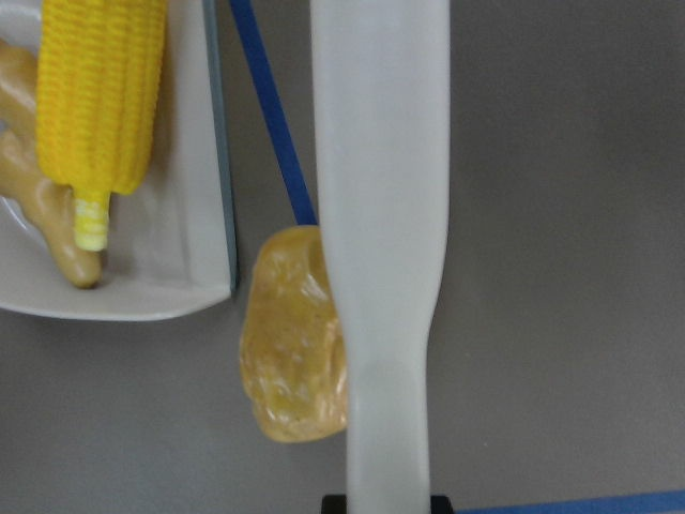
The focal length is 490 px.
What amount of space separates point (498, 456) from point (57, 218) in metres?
0.245

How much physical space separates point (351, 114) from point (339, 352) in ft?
0.343

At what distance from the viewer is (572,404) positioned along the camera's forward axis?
0.222 metres

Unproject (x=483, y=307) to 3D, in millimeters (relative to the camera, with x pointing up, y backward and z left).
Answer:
(-24, -224, -63)

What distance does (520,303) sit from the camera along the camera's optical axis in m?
0.220

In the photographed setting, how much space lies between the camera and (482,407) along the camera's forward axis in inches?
9.19

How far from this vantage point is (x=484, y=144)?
8.30 inches

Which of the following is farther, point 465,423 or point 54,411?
point 54,411

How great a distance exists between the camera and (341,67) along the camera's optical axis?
0.116 meters

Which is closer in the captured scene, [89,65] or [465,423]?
[89,65]

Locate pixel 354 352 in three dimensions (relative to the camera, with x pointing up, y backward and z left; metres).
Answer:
(-0.025, -0.125, -0.003)

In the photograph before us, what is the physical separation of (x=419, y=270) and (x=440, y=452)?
157 millimetres

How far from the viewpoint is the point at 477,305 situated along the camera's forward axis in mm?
225

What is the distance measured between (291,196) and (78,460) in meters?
0.225

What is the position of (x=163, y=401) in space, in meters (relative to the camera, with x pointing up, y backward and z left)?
(-0.083, -0.283, 0.103)

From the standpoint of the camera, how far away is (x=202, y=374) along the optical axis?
27.2cm

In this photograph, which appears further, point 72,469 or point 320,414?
point 72,469

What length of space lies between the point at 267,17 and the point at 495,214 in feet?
0.444

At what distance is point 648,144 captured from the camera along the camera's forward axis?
195 mm

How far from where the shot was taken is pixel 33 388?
308mm

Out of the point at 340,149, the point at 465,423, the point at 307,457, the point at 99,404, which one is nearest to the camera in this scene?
the point at 340,149

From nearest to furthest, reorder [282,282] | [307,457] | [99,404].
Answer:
[282,282]
[307,457]
[99,404]
